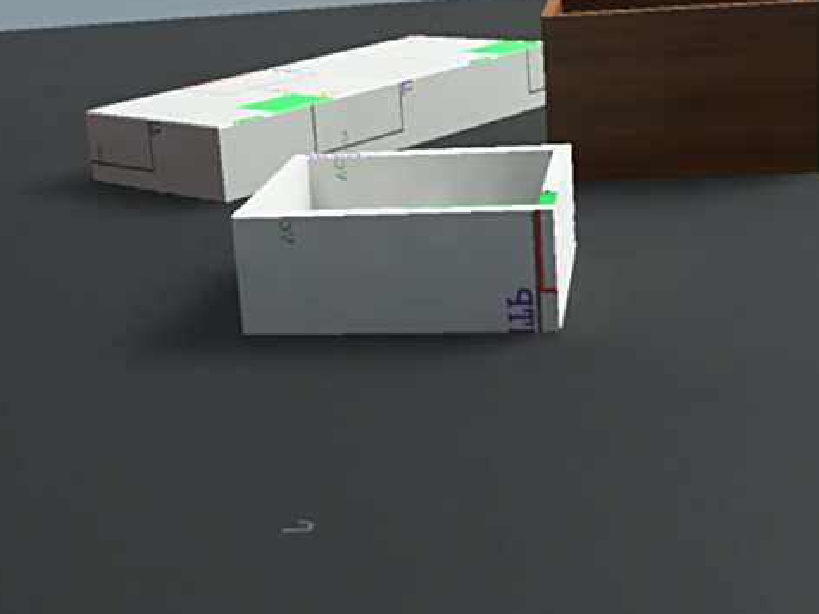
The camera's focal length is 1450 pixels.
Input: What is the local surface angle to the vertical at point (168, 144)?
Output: roughly 0 degrees
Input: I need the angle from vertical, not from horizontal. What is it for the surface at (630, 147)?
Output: roughly 0 degrees
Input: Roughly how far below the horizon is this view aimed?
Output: roughly 18 degrees
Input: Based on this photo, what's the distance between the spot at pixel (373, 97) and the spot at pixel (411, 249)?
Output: roughly 7.9 in
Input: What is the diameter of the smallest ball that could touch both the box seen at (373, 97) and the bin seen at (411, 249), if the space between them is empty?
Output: roughly 3.0 in
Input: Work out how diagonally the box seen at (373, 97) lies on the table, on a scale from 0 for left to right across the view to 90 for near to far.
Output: roughly 48 degrees
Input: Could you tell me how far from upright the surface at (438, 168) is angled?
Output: roughly 0 degrees
